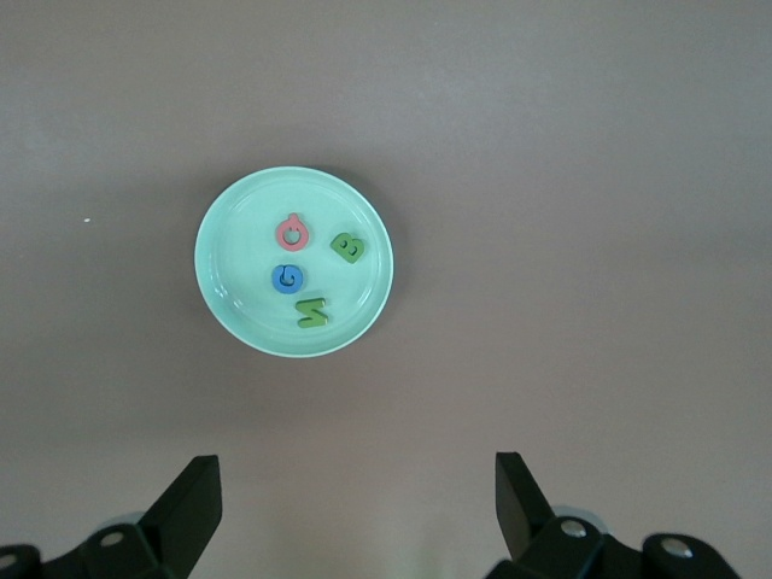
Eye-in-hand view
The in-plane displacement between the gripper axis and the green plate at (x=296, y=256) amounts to 8.3 centimetres left and 5.8 centimetres up.
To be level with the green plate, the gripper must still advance 33.5 centimetres.
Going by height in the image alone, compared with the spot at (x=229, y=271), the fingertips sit lower.
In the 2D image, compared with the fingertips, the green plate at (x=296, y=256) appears higher.
